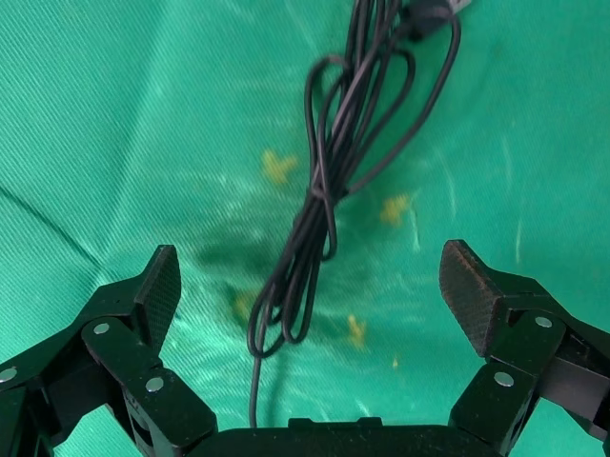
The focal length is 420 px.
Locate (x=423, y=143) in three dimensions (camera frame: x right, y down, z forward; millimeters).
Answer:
(52, -38, 187)

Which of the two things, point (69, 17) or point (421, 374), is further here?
point (421, 374)

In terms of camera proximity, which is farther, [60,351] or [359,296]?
[359,296]

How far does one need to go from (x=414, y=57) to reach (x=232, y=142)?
83mm

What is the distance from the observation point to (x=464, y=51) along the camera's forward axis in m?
0.18

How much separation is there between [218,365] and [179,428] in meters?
0.12

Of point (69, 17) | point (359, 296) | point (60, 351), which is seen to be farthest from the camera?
point (359, 296)

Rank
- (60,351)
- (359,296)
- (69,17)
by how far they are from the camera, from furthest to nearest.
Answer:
(359,296)
(69,17)
(60,351)

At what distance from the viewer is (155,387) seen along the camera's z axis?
7.8 centimetres

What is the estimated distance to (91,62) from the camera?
0.15 metres

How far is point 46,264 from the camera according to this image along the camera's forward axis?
0.510ft

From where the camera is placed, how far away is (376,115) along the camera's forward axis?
17.7cm

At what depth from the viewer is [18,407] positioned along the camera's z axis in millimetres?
75

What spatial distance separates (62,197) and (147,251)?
3.7cm

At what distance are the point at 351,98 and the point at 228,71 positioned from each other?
0.05 m

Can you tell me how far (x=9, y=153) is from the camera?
145mm

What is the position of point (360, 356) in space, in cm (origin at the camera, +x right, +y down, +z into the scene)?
(2.7, 6.2, 20.2)

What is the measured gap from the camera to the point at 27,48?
14.0 centimetres

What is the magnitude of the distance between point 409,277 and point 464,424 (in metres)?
0.13

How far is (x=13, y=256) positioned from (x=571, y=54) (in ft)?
0.83

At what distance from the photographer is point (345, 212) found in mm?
184

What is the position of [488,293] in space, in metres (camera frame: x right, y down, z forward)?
(0.051, 0.018, 0.118)
